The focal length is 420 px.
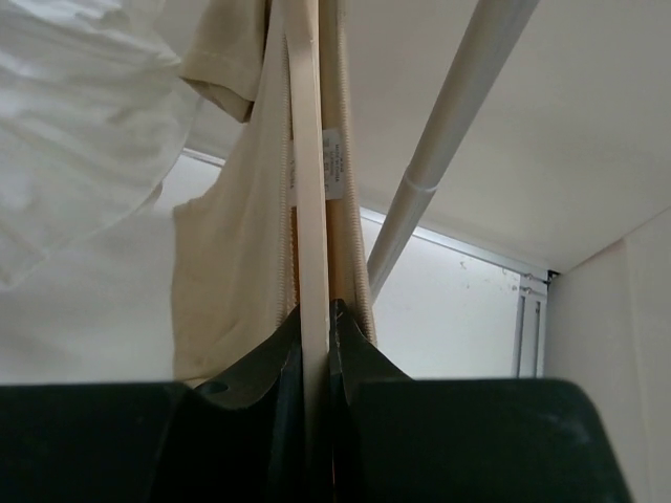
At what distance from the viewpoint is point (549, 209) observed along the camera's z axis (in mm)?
646

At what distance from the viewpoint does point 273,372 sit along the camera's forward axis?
0.083 m

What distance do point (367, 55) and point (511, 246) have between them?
0.438 metres

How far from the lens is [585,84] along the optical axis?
466mm

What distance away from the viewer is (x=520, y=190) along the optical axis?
0.631 metres

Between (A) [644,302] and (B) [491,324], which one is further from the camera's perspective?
(B) [491,324]

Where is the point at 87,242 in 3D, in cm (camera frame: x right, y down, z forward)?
(-39.2, -1.9, 64.3)

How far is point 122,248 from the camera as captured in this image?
0.649m

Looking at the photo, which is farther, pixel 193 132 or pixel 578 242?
pixel 193 132

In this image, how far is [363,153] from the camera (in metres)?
0.667

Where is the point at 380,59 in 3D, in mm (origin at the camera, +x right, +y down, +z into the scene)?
(53, -244, 515)

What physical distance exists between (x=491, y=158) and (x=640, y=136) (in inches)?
6.96

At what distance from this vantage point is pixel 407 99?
0.553m

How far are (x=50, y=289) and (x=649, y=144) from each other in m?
0.832

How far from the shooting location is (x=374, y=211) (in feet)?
2.533

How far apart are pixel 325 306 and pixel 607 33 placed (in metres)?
0.476

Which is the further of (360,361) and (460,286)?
(460,286)

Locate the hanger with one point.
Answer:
(307,156)
